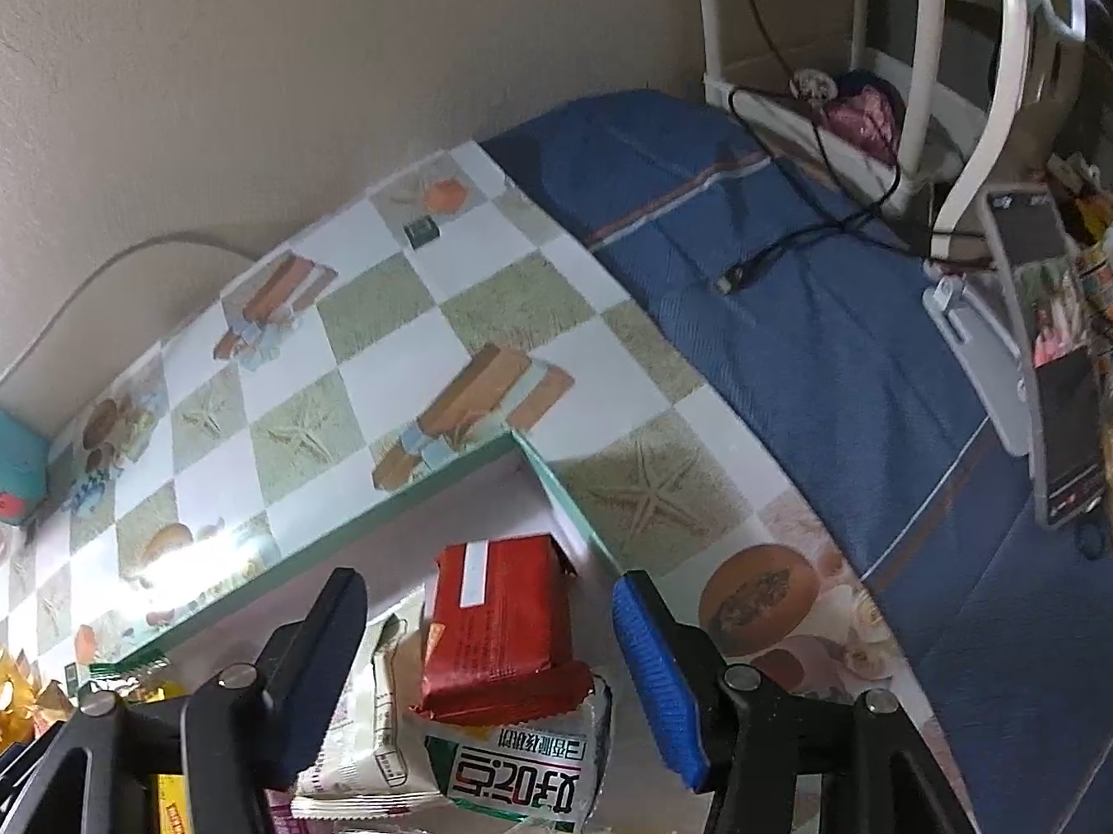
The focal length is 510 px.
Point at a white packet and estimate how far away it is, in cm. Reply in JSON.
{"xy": [372, 765], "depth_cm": 13.3}
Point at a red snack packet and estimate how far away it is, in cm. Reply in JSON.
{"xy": [500, 661], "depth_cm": 13.4}
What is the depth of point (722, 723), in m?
0.065
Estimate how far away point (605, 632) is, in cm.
18.1
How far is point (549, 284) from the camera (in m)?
0.263
